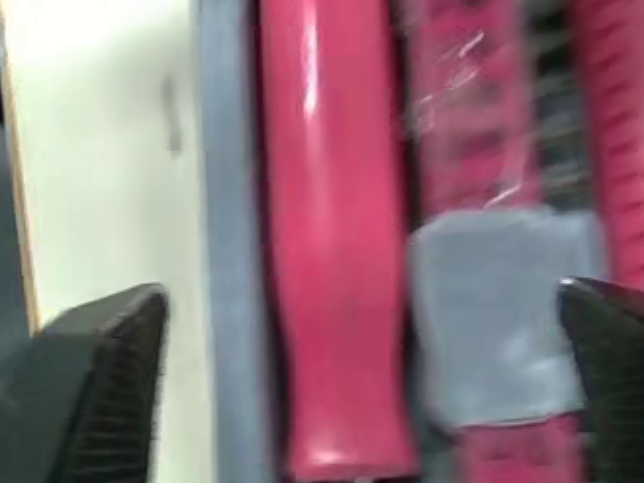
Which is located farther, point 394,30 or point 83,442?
point 394,30

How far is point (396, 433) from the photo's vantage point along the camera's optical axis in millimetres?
112

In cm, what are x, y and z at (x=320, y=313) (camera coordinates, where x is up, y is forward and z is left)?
(-1.1, 11.4, 0.0)

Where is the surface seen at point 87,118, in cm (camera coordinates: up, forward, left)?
(2.4, 14.6, 4.5)

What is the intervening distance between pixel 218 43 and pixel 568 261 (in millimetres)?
63

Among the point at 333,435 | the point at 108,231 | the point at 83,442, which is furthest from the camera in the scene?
the point at 108,231

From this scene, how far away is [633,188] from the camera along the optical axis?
0.368 feet

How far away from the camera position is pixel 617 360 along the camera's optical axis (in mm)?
90

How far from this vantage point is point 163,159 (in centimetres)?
14.2

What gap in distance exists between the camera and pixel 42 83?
0.488 ft

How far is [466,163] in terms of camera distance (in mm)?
117

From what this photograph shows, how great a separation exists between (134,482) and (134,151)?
0.252 feet

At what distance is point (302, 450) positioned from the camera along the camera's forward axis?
0.366 ft

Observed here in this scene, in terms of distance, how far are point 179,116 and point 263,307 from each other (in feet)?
0.149

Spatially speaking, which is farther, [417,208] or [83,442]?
[417,208]

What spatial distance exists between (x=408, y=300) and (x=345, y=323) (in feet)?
0.034

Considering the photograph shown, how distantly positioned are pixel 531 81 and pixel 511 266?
3.2 centimetres

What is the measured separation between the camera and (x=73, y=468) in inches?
2.47

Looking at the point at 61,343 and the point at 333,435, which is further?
the point at 333,435

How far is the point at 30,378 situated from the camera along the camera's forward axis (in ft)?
0.228

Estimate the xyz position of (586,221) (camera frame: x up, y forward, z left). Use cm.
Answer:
(0.3, 11.3, -3.9)

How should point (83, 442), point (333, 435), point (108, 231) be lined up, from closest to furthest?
point (83, 442), point (333, 435), point (108, 231)
